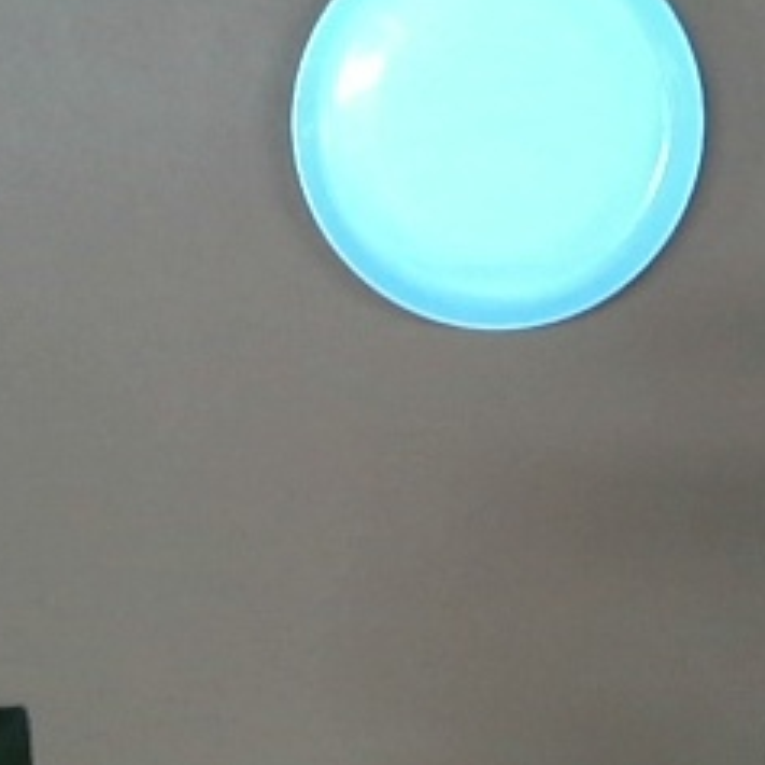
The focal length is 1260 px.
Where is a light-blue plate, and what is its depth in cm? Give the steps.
Position in the image: (501, 95)
Opposite edges: (295, 121), (702, 121)
Apparent size = 702 - 295 = 407 px
Physical size: about 18.4 cm
Depth = focal length * physical size / apparent size = 1260 * 18.4 / 407 = 57.0 cm
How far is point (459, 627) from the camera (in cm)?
61.0
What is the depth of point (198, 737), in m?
0.616
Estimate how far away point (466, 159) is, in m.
0.579
